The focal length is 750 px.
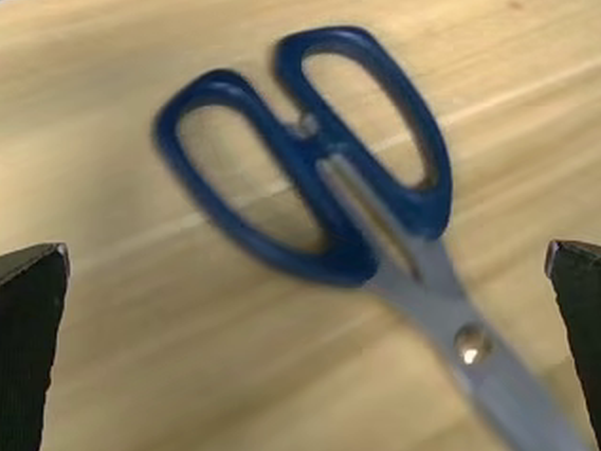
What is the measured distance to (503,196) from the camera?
23.0 centimetres

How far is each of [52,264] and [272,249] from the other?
11.0 centimetres

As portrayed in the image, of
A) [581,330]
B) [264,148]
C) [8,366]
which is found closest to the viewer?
[8,366]

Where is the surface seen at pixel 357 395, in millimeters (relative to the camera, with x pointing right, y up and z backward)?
(14, -43, -191)

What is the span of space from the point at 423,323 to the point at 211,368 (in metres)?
0.06

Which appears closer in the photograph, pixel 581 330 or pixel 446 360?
pixel 581 330

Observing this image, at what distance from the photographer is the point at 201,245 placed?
0.663 ft

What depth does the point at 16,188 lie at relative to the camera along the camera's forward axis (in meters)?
0.20

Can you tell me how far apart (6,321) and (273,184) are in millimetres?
142

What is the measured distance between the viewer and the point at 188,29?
23.8 cm

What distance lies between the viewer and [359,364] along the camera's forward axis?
19.5cm

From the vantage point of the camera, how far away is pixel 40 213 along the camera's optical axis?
7.75 inches

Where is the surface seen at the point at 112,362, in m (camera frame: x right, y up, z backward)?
(-0.047, -0.034, -0.182)

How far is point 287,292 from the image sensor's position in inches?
7.89

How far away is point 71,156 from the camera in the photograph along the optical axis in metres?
0.21

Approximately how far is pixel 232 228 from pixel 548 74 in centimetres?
12.9

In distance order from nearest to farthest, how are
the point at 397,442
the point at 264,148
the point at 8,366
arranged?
1. the point at 8,366
2. the point at 397,442
3. the point at 264,148

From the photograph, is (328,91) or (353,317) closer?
(353,317)

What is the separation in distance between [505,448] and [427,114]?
10.2 centimetres

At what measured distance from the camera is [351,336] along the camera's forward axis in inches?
7.80

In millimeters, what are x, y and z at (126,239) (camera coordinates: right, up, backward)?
(-47, -4, -198)

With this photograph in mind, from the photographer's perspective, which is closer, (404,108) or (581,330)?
(581,330)

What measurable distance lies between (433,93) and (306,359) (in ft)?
0.34
